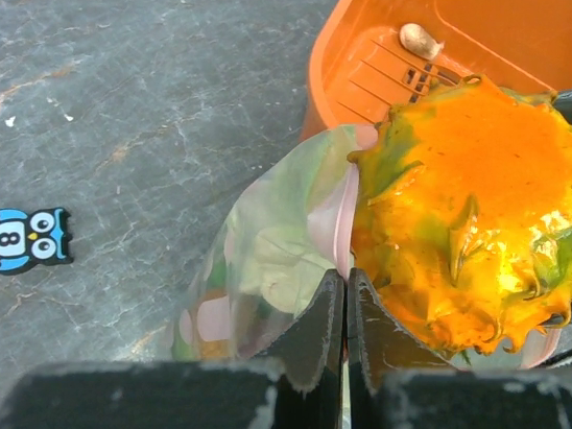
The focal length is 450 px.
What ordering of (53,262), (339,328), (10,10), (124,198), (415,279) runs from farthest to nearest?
1. (10,10)
2. (124,198)
3. (53,262)
4. (415,279)
5. (339,328)

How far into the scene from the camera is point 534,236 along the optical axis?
0.122 m

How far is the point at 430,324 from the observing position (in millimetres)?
138

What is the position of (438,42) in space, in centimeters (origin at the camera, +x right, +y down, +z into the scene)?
(18.0, -20.3, 51.4)

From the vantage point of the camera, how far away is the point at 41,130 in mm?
456

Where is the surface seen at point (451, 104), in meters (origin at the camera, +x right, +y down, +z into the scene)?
(0.055, -0.036, 0.144)

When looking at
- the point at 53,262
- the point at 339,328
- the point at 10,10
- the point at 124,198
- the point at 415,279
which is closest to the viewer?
the point at 339,328

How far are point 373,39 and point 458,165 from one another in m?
0.428

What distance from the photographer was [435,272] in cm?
13.6

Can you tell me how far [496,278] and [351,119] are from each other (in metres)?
0.382

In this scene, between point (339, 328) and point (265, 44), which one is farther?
point (265, 44)

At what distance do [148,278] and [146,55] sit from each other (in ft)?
0.757

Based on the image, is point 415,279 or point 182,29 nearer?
point 415,279

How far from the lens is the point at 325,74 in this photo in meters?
0.386

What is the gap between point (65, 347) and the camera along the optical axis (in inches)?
16.09

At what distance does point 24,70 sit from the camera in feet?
1.541

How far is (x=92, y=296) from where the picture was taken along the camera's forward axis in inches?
16.63

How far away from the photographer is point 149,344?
0.418 metres

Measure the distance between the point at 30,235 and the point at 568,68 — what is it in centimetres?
55.8

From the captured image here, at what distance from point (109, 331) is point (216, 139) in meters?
0.207

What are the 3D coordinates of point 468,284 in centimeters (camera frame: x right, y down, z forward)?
(5.4, 2.1, 12.8)

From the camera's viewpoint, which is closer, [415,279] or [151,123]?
[415,279]

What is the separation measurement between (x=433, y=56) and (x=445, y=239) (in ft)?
1.470
